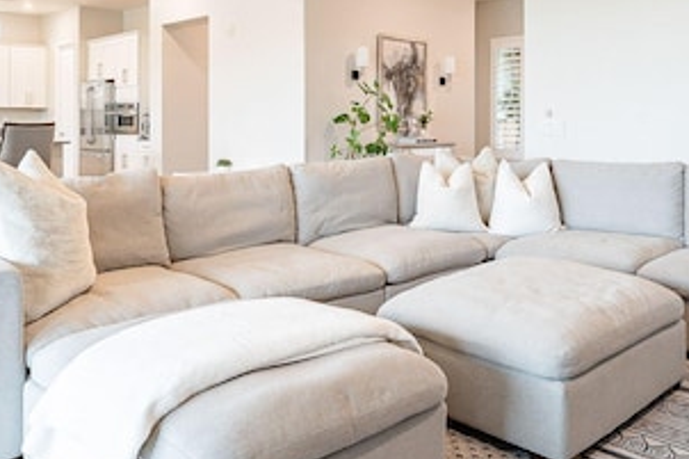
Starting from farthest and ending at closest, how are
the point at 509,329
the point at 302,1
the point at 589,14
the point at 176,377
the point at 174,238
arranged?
the point at 302,1 → the point at 589,14 → the point at 174,238 → the point at 509,329 → the point at 176,377

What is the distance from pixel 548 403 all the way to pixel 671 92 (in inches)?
99.0

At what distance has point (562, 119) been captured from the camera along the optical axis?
4.34 meters

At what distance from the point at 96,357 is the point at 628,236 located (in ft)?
9.28

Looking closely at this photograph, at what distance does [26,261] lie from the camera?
2275mm

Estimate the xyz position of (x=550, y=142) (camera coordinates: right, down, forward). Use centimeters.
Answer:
(139, -60, 442)

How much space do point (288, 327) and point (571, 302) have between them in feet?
3.55

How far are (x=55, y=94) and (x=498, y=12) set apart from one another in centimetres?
695

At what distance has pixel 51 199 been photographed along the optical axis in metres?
2.40

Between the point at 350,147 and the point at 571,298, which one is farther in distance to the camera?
the point at 350,147

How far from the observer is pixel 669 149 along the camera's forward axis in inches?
153

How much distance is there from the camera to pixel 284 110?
6.21 m

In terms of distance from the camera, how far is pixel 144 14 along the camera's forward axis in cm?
969

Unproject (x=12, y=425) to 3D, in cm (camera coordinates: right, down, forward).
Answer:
(-102, 58, 219)

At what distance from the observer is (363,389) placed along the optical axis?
175 cm

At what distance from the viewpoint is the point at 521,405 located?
2.22m

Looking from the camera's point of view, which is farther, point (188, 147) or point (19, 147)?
point (188, 147)

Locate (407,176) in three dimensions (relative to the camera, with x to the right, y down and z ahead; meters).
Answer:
(0.40, -0.35, 4.20)

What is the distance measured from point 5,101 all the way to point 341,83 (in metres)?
6.62

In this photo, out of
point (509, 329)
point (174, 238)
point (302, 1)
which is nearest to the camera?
point (509, 329)

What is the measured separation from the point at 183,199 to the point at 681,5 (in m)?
3.01

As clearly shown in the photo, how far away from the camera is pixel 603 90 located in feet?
13.6

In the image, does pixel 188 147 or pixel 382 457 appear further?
pixel 188 147
